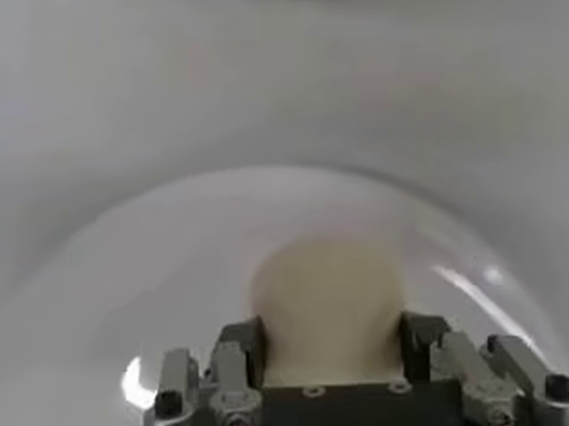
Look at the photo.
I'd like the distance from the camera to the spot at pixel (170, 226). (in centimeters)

around 29.7 cm

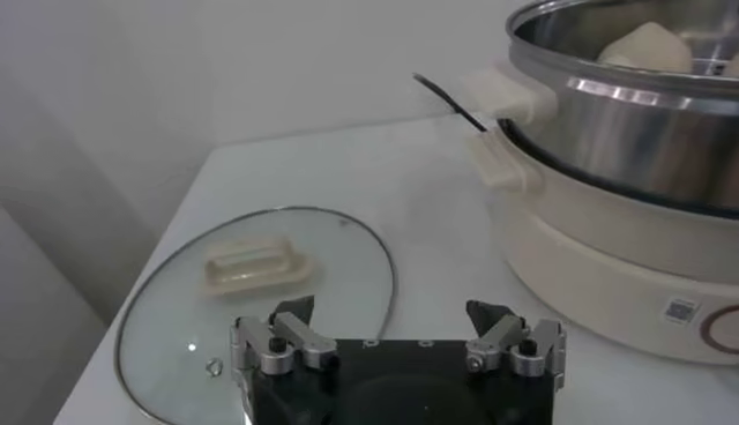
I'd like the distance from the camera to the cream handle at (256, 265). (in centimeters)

around 38.2 cm

